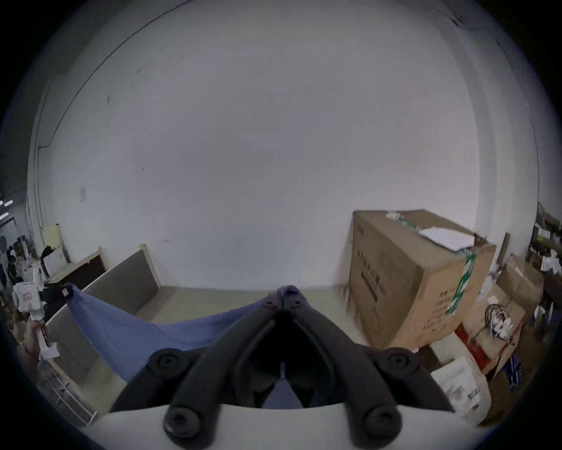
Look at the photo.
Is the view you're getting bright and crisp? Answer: No, it's rather dim and a bit soft, with dark, curved edges from the wide lens.
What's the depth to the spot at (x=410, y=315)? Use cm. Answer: 38.8 cm
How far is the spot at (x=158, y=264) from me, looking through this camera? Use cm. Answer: 110.1 cm
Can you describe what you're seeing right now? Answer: I see my black gripper in front of a blue cloth, with a plain pale wall behind, a big cardboard box and clutter on the right, and a grey panel and more clutter on the left.
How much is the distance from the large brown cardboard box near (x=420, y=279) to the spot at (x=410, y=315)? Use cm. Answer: 15.3 cm
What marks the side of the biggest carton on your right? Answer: Dark printed lettering
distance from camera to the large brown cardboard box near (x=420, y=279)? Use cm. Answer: 34.8 cm
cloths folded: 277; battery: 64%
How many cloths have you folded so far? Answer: I've folded 277 cloths so far.
